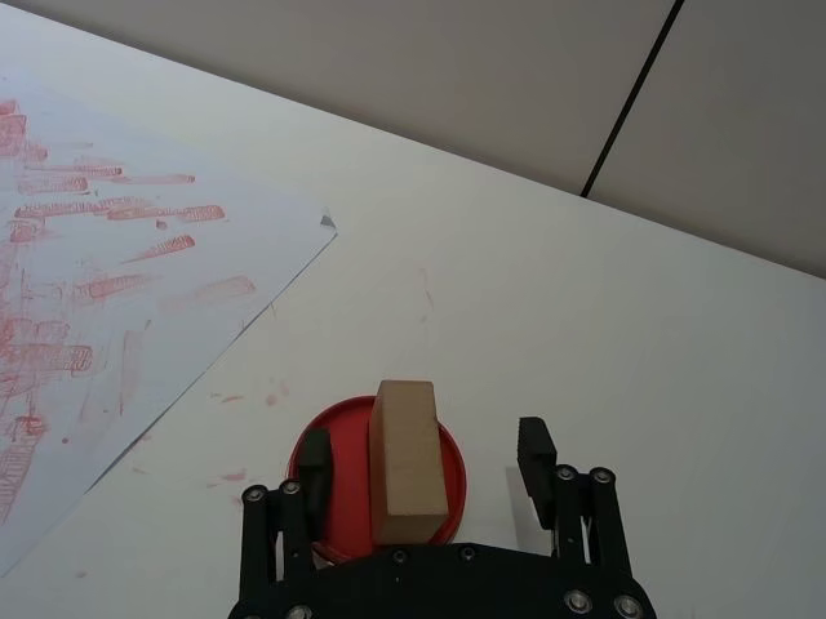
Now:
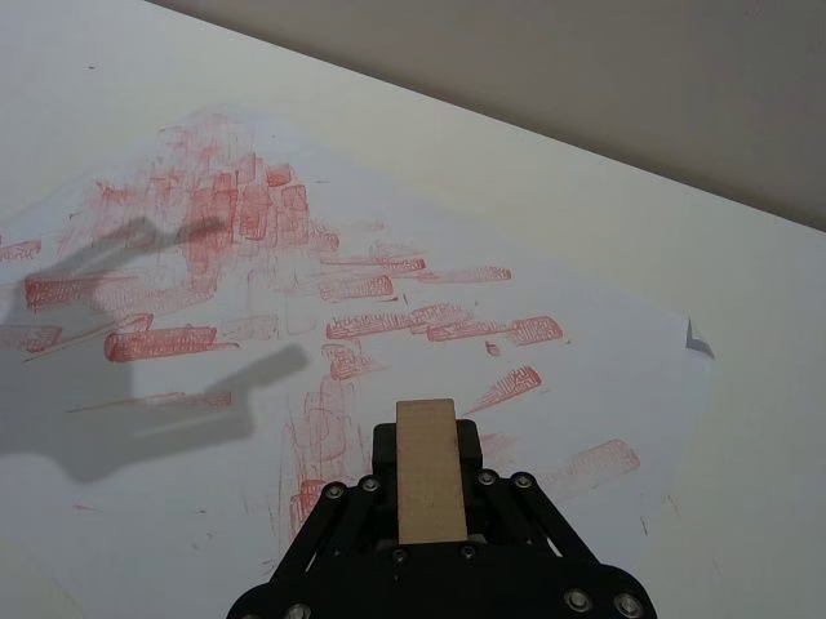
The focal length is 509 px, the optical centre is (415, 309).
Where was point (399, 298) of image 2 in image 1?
[91, 192]
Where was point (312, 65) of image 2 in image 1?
[63, 34]
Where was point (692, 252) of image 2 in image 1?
[351, 168]
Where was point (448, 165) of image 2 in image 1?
[166, 109]
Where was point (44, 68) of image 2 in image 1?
out of view
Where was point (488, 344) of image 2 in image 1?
[158, 222]
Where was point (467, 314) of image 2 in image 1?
[146, 202]
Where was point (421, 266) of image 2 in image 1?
[118, 172]
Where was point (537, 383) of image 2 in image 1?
[191, 245]
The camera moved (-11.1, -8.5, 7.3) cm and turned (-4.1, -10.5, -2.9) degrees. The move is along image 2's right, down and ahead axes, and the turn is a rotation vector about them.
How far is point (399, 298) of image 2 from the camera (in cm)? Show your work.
Match in image 1: (91, 192)
Lens distortion: small
Without the rotation = (91, 192) rotated by (4.1, 10.5, 2.9) degrees = (211, 152)
Parallax in x = 211 - 399 = -188 px
Pixels from centre = 211 - 415 = -204 px
Depth = (focal length × move right - pixels from centre × move ahead) / parallax = (509 × (-11.1) - (-204) × 7.3) / (-188) = (-5649.9 - (-1489.2)) / (-188) = -4160.7 / (-188) = 22.1 cm
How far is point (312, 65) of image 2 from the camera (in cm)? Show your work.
Match in image 1: (63, 34)
Lens distortion: small
Without the rotation = (63, 34) rotated by (4.1, 10.5, 2.9) degrees = (189, 1)
Parallax in x = 189 - 312 = -123 px
Pixels from centre = 189 - 415 = -226 px
Depth = (focal length × move right - pixels from centre × move ahead) / parallax = (509 × (-11.1) - (-226) × 7.3) / (-123) = (-5649.9 - (-1649.8)) / (-123) = -4000.1 / (-123) = 32.5 cm
